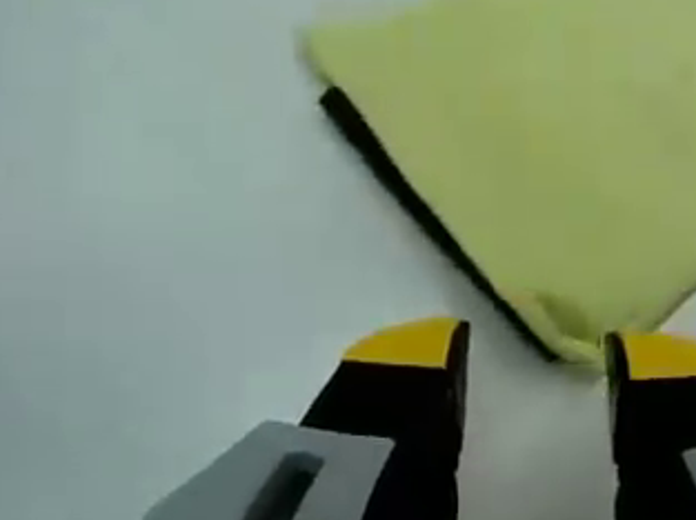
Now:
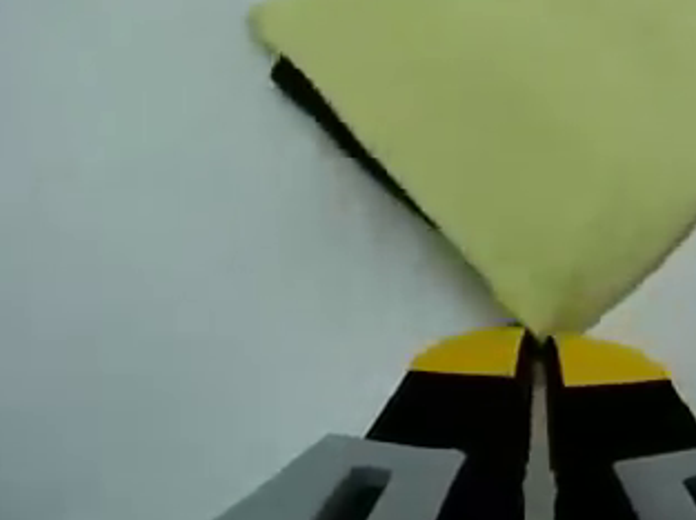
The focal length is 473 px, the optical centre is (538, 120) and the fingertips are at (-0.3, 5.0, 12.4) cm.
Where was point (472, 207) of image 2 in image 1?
[508, 252]
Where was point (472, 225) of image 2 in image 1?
[506, 269]
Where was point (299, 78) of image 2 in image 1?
[350, 111]
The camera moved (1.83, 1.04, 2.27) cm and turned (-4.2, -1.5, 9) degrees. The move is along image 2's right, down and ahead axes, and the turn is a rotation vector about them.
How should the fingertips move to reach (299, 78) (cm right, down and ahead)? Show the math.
In image 1: (350, 111)
Lens distortion: too large to triangulate
Depth by eye ≈ 17.8 cm
Right of the camera ≈ -10.0 cm
Down from the camera ≈ -1.7 cm
Offset = (right, down, depth) − fingertips = (-10.0, -1.7, 17.8) − (-0.3, 5.0, 12.4) = (-9.7, -6.7, 5.4) cm
Would closing now pinch that exact spot? no
